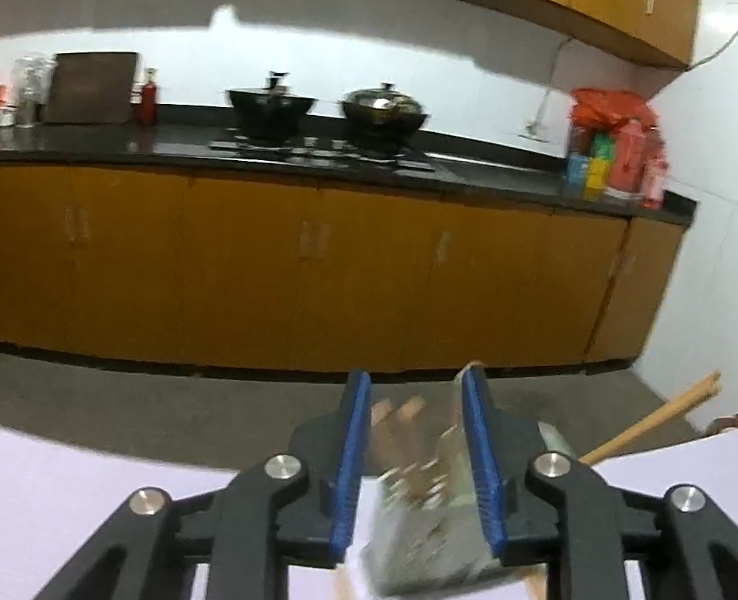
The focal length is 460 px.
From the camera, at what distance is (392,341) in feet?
5.180

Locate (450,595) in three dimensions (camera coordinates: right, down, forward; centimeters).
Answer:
(6.2, 25.5, 32.5)

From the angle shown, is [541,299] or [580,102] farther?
[580,102]

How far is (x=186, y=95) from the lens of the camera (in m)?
1.585

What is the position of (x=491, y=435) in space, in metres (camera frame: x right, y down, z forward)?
(0.025, 0.029, 0.091)

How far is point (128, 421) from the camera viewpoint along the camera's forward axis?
124.9cm

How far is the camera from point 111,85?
145.9 cm

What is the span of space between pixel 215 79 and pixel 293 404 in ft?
4.183

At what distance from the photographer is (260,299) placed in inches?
55.86

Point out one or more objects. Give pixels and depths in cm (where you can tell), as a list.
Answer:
- perforated metal holder (430,557): 29.6 cm
- lilac worktop (13,528)

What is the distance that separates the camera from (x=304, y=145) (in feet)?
4.676

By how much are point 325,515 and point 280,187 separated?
1274mm

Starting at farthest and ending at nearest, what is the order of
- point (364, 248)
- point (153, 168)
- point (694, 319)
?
point (694, 319), point (364, 248), point (153, 168)

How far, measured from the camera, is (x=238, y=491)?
0.250 ft

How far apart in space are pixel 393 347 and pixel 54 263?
3.978 feet

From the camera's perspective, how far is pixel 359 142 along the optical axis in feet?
4.951

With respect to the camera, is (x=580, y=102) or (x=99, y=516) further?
(x=580, y=102)

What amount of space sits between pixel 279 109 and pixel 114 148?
543 millimetres
